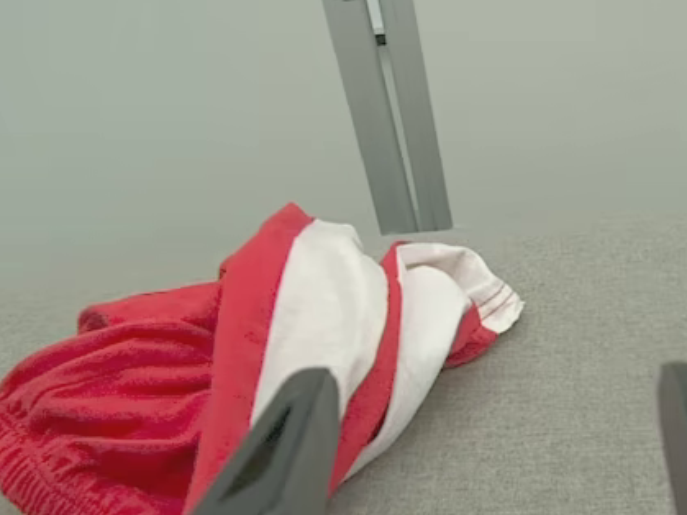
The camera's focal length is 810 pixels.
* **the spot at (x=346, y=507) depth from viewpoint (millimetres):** 275
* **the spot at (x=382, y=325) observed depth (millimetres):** 284
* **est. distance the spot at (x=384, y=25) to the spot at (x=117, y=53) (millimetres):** 263
